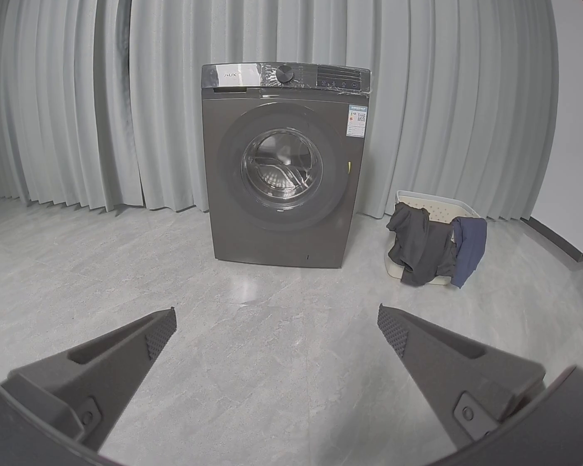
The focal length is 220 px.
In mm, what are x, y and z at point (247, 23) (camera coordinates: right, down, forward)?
(-224, -1158, 850)

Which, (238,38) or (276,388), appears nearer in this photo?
(276,388)

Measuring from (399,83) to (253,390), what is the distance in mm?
1564

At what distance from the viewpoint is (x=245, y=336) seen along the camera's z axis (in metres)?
0.685

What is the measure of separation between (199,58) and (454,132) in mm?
1716

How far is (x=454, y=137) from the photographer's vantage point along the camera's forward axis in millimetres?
1225

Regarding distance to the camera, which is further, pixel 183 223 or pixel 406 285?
pixel 183 223

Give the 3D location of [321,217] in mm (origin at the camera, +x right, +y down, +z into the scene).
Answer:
(112, -55, 808)

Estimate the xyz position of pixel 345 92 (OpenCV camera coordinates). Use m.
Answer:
(0.184, -0.450, 0.609)

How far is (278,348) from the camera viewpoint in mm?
661

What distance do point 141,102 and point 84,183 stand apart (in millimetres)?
678

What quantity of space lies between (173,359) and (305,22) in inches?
63.37

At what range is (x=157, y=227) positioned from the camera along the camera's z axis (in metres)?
1.190

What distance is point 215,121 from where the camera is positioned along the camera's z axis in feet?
2.181

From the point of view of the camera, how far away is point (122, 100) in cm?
94.7

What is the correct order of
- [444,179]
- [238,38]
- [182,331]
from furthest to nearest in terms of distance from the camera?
[444,179] → [238,38] → [182,331]

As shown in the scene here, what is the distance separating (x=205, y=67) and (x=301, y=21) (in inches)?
28.12

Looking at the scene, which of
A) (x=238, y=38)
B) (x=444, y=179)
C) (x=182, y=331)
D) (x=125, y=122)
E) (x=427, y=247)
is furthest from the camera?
(x=444, y=179)

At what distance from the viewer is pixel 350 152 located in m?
0.725

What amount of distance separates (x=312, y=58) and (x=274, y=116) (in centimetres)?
72.7

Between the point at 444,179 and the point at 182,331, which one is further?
the point at 444,179

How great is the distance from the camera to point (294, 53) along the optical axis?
93.2 centimetres

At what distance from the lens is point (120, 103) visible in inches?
37.29
